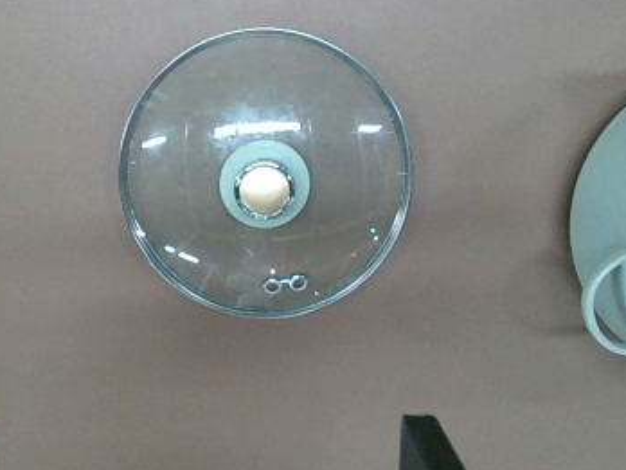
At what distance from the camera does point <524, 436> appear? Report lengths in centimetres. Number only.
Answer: 65.2
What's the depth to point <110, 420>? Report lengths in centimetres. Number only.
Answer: 62.1
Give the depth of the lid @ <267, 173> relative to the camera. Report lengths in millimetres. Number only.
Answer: 559
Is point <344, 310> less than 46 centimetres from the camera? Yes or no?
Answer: No.
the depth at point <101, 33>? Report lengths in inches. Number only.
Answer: 20.9
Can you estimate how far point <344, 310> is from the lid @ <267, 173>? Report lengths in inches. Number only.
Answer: 5.5
